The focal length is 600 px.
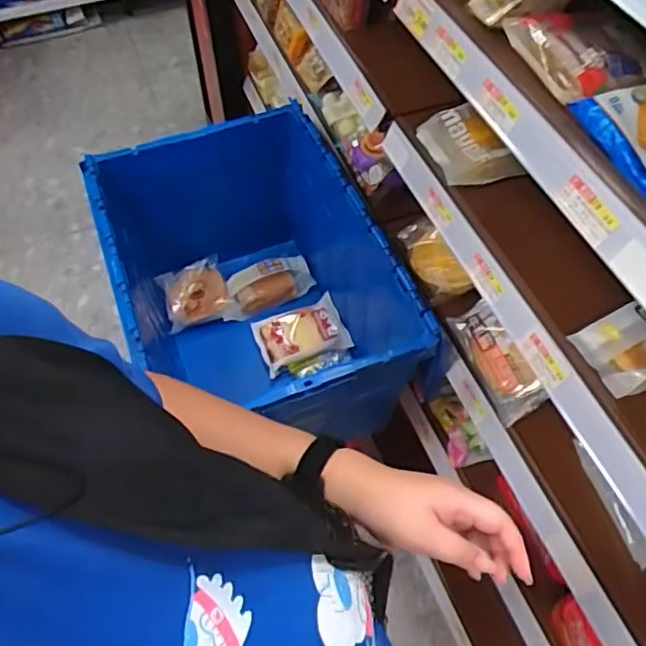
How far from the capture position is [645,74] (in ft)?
1.800

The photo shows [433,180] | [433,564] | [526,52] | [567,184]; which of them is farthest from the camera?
[433,564]

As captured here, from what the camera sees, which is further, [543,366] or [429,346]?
[429,346]

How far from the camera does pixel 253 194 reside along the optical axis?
112.8 cm

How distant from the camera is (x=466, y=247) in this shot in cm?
76.2

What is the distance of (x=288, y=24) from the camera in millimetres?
1304

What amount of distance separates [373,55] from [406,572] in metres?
1.107

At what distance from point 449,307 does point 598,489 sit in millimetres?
338

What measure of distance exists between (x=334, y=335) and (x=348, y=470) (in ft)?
2.314

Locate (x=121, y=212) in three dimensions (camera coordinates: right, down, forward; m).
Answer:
(-0.377, -0.208, 1.117)

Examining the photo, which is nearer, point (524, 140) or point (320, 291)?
point (524, 140)

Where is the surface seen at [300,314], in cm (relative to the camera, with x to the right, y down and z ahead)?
(-4.7, -1.7, 121.4)

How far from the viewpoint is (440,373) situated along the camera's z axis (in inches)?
37.36

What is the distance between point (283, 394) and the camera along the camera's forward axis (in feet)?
2.655

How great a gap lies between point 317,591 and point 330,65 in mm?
1017

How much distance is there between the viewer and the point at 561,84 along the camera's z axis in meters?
0.559

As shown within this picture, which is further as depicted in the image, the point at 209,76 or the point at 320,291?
the point at 209,76

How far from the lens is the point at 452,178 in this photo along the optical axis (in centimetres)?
76.1

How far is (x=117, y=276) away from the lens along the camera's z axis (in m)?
0.921

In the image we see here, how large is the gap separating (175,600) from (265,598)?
0.050m

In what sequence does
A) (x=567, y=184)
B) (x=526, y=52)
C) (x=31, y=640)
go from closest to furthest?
(x=31, y=640) < (x=567, y=184) < (x=526, y=52)

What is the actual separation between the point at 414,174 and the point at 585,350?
1.139 feet

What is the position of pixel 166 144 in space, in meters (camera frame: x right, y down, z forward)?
(-0.298, -0.339, 1.135)
